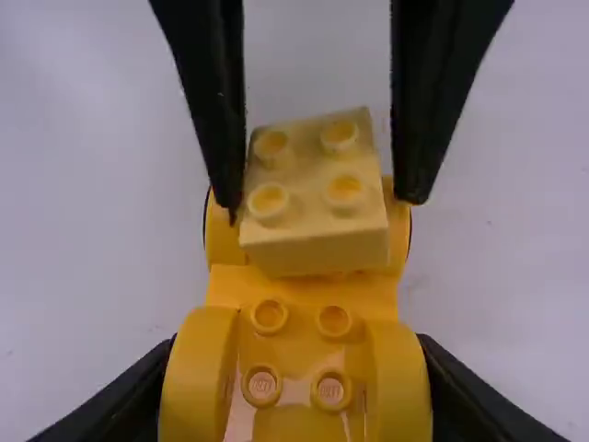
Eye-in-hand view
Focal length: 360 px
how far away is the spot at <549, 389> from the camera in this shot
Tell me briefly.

Looking through the camera, the spot at <549, 389> is about 4.1 inches away.

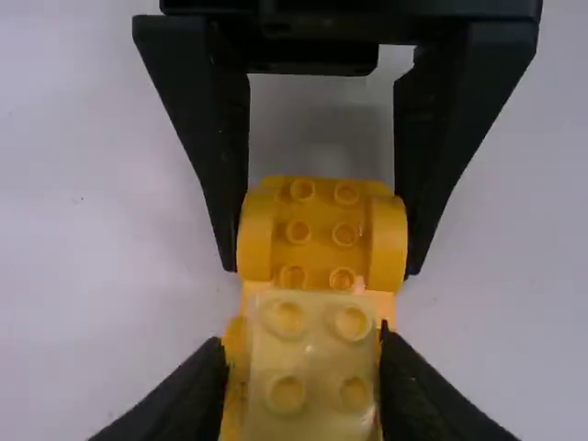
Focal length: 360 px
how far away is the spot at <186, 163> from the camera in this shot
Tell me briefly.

Looking through the camera, the spot at <186, 163> is about 6.5 inches away.

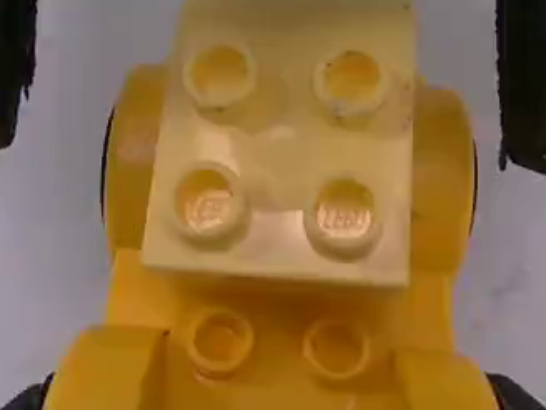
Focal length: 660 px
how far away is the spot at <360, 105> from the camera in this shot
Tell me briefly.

Looking through the camera, the spot at <360, 105> is about 3.2 inches away.

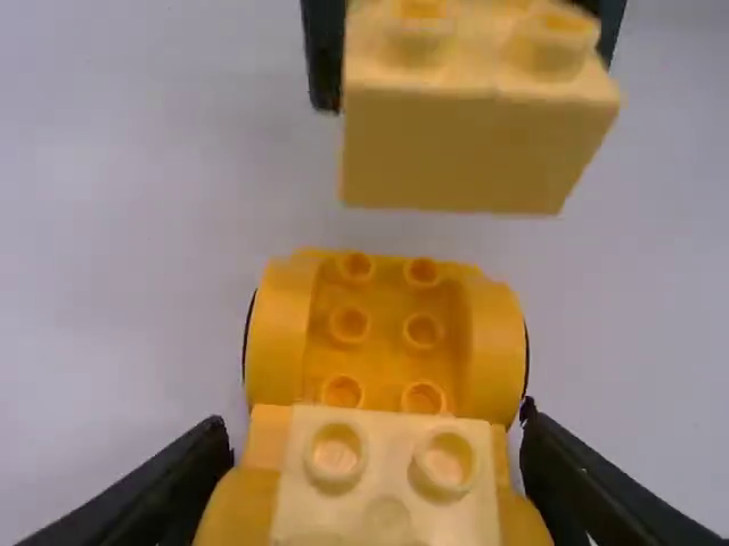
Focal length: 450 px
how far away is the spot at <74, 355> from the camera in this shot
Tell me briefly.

Looking through the camera, the spot at <74, 355> is about 4.4 inches away.

